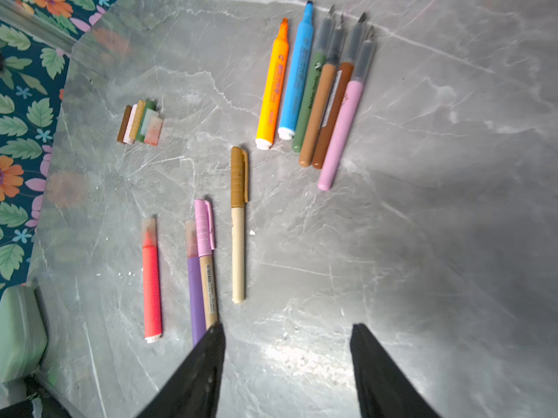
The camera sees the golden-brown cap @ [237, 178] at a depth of 225 mm.
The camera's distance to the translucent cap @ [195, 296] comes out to 230 mm.
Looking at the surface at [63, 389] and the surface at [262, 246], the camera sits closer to the surface at [262, 246].
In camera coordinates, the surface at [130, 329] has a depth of 306 mm.
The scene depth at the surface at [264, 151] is 225 mm.
